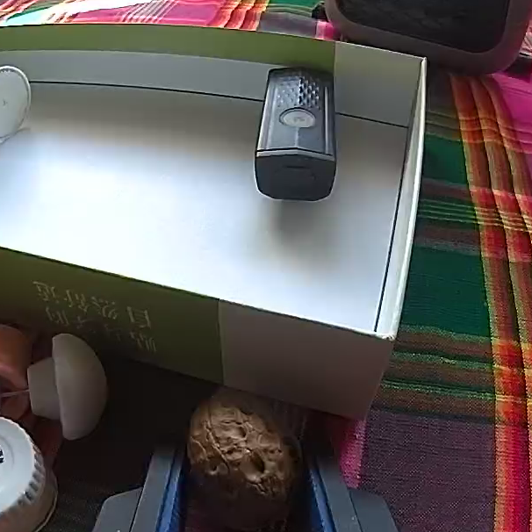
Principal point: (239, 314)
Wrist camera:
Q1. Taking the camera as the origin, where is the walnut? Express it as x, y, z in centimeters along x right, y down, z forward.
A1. [0.1, 3.1, 10.5]

